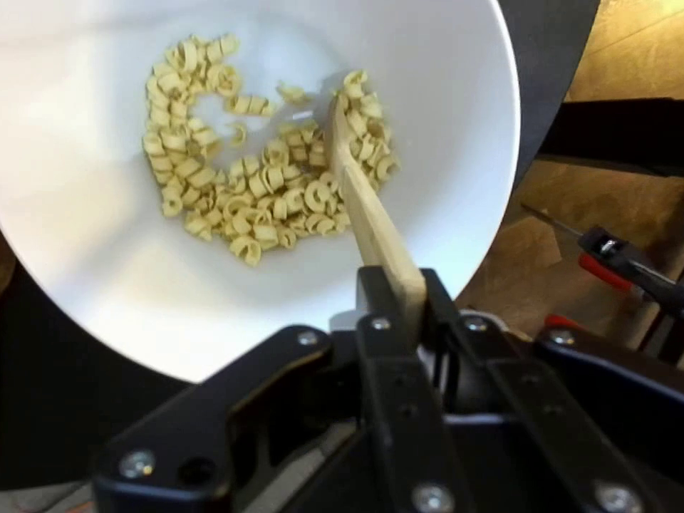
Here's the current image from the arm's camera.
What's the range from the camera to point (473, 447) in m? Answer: 0.091
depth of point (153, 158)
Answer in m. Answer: 0.348
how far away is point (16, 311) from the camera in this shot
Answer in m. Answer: 0.415
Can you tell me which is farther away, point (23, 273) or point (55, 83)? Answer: point (23, 273)
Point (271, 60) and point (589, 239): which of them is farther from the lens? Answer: point (589, 239)
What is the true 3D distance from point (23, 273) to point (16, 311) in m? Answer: 0.034
